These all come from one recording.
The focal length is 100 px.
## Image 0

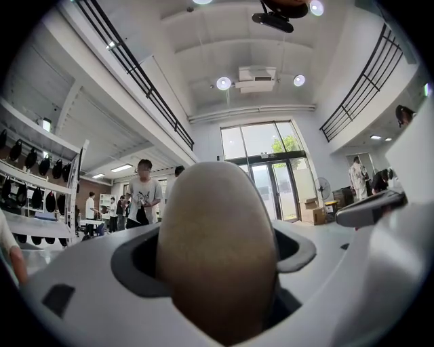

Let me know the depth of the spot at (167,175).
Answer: 400 cm, roughly.
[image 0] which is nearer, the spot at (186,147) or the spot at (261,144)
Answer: The spot at (186,147) is nearer.
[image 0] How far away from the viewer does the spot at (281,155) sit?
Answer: Around 371 cm.
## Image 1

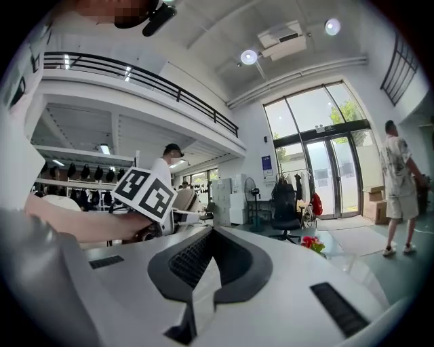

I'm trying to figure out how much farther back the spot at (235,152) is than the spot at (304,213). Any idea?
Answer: Roughly 121 cm farther from the camera.
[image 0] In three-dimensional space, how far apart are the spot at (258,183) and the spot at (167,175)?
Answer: The distance is about 360 cm.
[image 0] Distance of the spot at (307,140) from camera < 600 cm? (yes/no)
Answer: Yes.
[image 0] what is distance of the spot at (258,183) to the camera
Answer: 366 cm from the camera.
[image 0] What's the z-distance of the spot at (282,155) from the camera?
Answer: Roughly 370 cm.
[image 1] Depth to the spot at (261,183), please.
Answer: I'd say 317 cm.
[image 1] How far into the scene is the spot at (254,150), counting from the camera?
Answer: The spot at (254,150) sits about 346 cm away.
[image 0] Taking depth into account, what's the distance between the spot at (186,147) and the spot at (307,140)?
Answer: 480 cm
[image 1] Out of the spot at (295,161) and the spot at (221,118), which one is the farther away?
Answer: The spot at (221,118) sits farther back.
